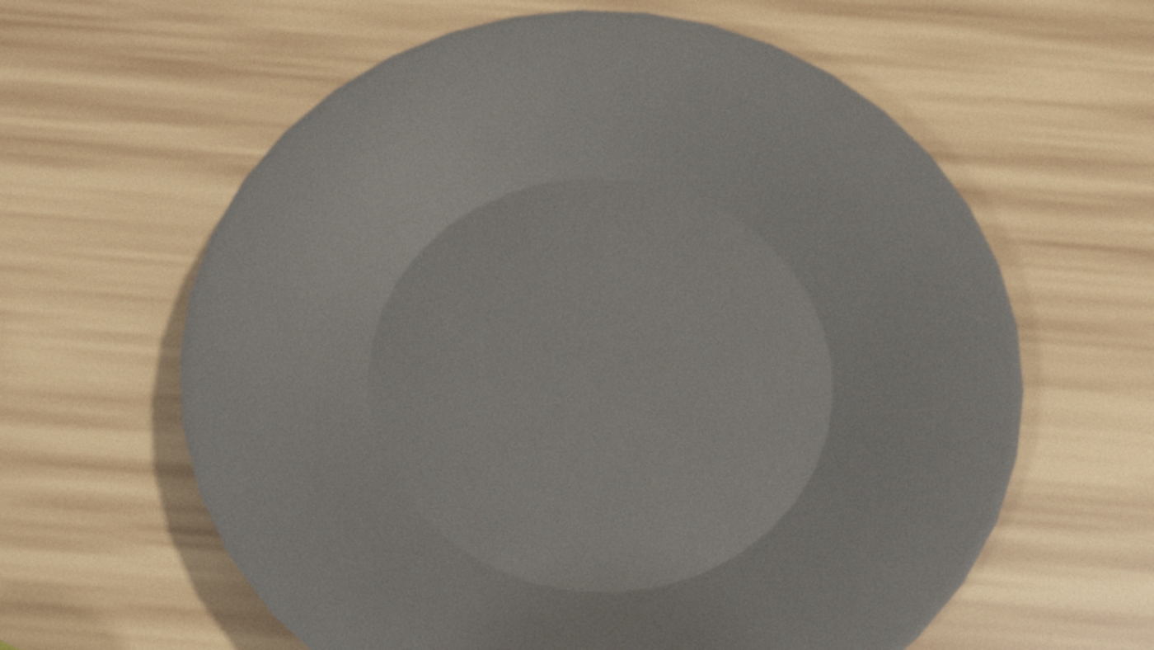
What's the distance from my viewpoint to the plate at (601, 354)?
~46.2 cm
What's the distance from my viewpoint to the spot at (601, 229)?
~48.0 cm
What's the distance from my viewpoint to the spot at (958, 419)?
~44.2 cm
What's the distance from my viewpoint to the spot at (799, 110)?
~48.5 cm
What's the distance from my viewpoint to the spot at (954, 486)?
~43.3 cm
What's the distance from my viewpoint to the spot at (374, 526)?
~43.3 cm
How far back from the lens is the spot at (789, 332)?
~46.6 cm
